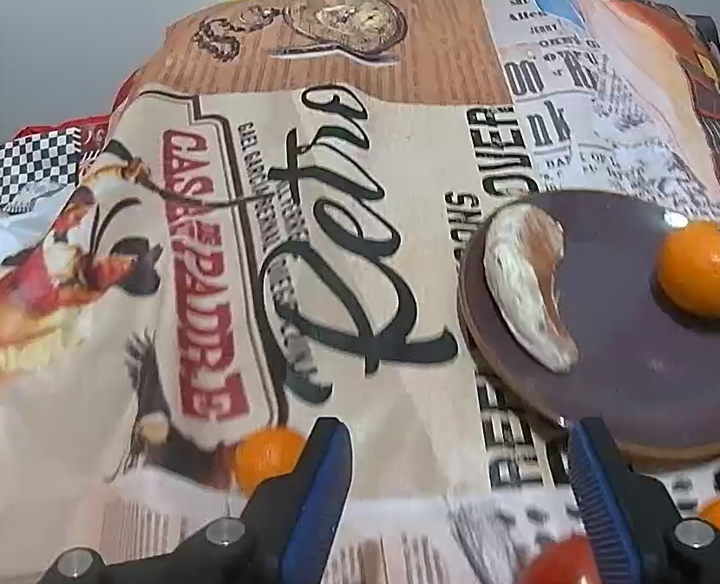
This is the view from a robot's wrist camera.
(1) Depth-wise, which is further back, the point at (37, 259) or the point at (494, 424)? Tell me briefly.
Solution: the point at (37, 259)
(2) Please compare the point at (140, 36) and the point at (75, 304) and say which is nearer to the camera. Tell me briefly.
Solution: Closer: the point at (75, 304)
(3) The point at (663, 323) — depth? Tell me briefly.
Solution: 262 mm, roughly.
